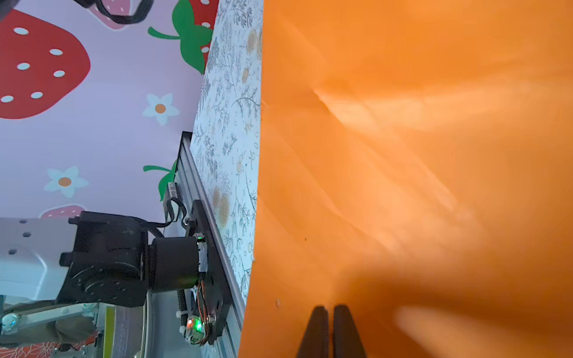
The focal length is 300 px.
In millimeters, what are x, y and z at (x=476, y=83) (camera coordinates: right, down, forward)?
(43, -20, 60)

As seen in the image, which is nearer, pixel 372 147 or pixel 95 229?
pixel 372 147

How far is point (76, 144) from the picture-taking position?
0.607 m

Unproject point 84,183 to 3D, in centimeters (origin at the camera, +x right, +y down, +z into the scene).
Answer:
(-38.1, 0.4, 64.6)

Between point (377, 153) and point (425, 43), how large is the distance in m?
0.030

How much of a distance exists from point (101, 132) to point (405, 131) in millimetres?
657

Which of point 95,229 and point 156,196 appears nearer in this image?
point 95,229

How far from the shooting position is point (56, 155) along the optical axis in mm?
603

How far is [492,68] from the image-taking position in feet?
0.187

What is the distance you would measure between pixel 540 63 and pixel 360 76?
0.043m

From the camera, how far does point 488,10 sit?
57 millimetres

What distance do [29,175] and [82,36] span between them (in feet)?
0.834

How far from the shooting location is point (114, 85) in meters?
0.581

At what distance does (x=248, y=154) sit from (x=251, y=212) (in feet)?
0.206

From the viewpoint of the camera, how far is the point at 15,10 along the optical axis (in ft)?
1.599

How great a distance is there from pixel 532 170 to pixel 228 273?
13.79 inches

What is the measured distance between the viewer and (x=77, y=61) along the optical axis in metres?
0.545

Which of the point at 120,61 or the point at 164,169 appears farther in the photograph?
the point at 164,169

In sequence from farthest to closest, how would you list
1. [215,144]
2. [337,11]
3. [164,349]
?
[164,349]
[215,144]
[337,11]

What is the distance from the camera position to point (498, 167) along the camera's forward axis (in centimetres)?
6.1

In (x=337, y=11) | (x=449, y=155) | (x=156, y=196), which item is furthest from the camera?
(x=156, y=196)

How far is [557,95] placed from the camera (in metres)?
0.050

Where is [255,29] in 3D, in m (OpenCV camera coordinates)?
(-0.035, -0.169, 0.355)
